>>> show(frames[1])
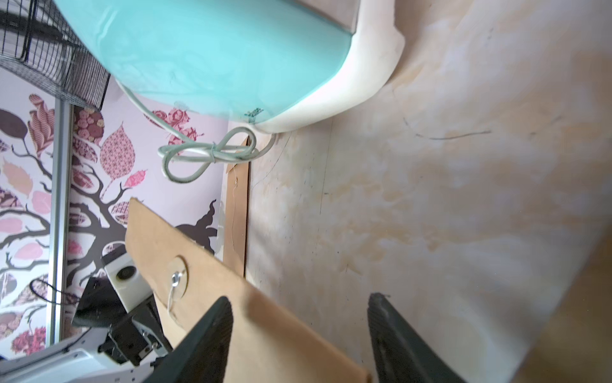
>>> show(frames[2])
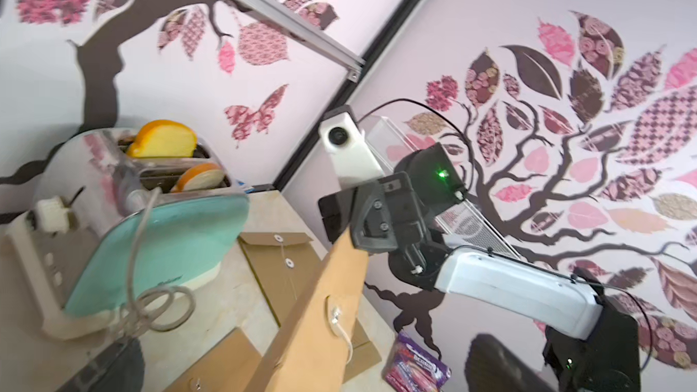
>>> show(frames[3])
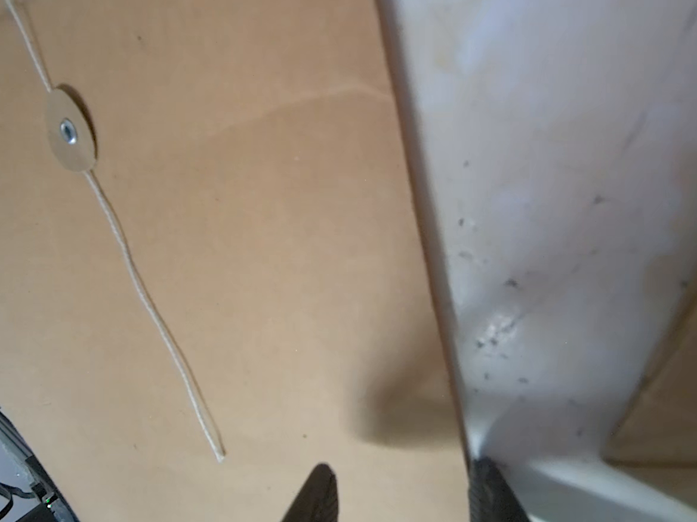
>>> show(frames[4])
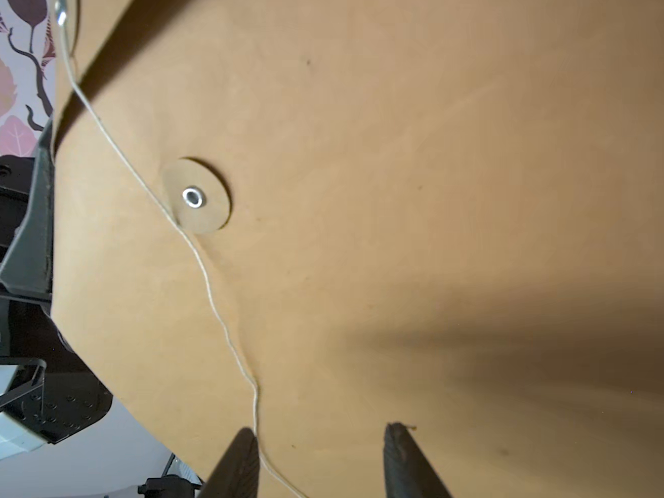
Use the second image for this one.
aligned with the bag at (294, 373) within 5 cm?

No.

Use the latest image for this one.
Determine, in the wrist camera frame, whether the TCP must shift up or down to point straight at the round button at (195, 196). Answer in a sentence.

In the wrist camera image, pointing straight at the round button at (195, 196) requires the gripper to move up.

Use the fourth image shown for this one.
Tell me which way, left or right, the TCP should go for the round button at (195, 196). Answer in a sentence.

The round button at (195, 196) lies to the gripper's left.

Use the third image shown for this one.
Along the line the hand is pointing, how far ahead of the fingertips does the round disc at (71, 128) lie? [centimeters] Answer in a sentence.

The round disc at (71, 128) lies ahead of the gripper tips, along the gripper axis, by 6.7 cm.

